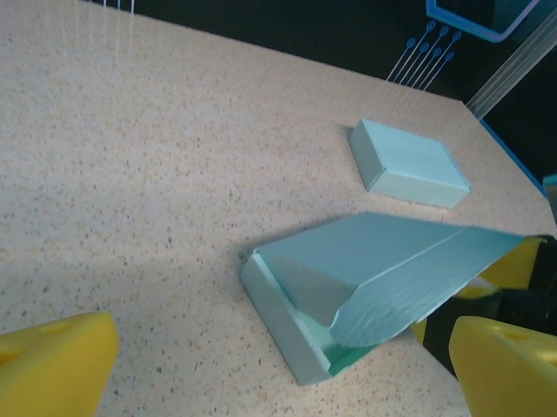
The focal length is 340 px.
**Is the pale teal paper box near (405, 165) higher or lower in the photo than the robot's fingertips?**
higher

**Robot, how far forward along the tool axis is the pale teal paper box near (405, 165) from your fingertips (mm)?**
355

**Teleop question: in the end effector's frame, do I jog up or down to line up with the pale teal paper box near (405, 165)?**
down

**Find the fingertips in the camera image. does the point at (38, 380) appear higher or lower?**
lower

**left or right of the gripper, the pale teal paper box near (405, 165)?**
right

